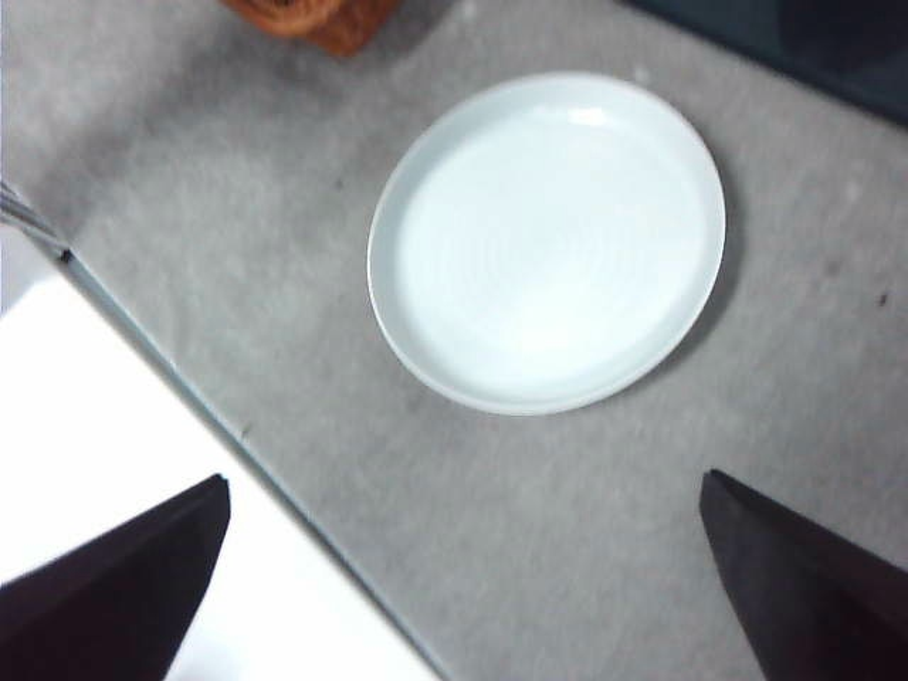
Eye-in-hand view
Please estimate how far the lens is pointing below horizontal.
64°.

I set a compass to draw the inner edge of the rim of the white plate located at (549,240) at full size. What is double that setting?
17.8 cm.

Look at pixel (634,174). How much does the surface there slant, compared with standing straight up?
86°.

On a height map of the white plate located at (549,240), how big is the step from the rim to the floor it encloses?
1.5 cm.

